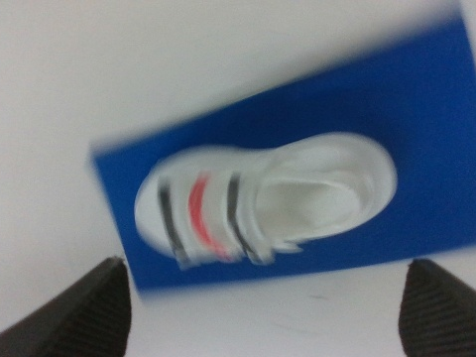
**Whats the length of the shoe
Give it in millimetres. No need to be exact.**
135

